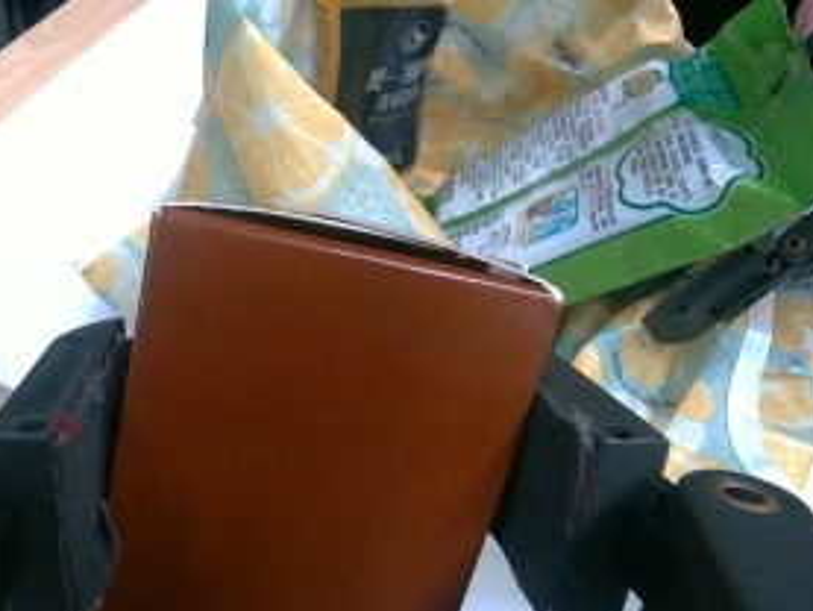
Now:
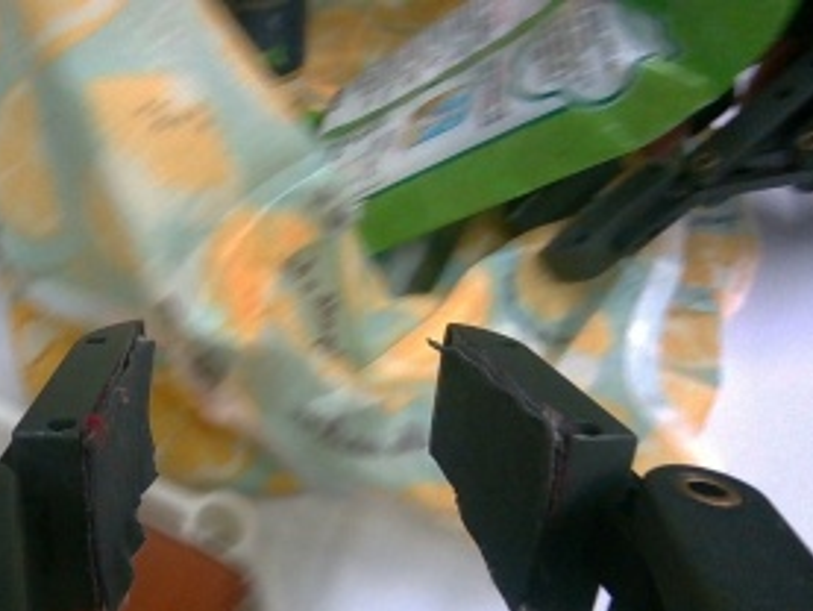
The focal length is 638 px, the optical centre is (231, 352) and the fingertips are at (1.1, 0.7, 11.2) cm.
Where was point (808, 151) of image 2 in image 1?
out of view
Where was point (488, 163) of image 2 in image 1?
[600, 259]
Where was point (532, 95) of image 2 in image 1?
[639, 204]
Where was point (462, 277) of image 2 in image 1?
[575, 357]
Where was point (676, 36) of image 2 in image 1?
[767, 155]
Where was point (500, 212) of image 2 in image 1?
[609, 294]
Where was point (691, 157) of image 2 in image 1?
[781, 239]
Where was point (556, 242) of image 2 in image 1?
[657, 316]
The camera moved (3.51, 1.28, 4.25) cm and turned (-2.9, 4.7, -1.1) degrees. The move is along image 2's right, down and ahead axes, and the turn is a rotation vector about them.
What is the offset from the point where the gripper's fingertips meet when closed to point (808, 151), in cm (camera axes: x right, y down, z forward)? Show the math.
Same point in image 1: out of view, so can't triangulate
Depth by eye ≈ 17.2 cm
Right of the camera ≈ 15.7 cm
Down from the camera ≈ -5.5 cm
Offset = (right, down, depth) − fingertips = (15.7, -5.5, 17.2) − (1.1, 0.7, 11.2) = (14.6, -6.2, 6.0) cm
Is that point where the fingertips would close? no
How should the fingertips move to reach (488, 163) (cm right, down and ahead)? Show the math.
Same point in image 1: (600, 259)
Lens distortion: small
Without the rotation = (600, 259) rotated by (2.9, -4.7, 1.1) degrees = (538, 237)
Disparity in y = 237 − 163 = 74 px
Pixels from centre = 237 − 352 = -115 px
Depth = (focal length × move down − pixels from centre × move ahead) / disparity = (638 × 1.28 − (-115) × 4.25) / 74 = (816.64 − (-488.75)) / 74 = 1305.39 / 74 = 17.6 cm
Right of the camera = (x − centre x) × depth / focal length = (488 − 231) × 17.6 / 638 = 7.1 cm
Down from the camera = (y − centre y) × depth / focal length = (163 − 352) × 17.6 / 638 = -5.2 cm
Offset = (right, down, depth) − fingertips = (7.1, -5.2, 17.6) − (1.1, 0.7, 11.2) = (6.0, -5.9, 6.4) cm
Is that point where the fingertips would close? no
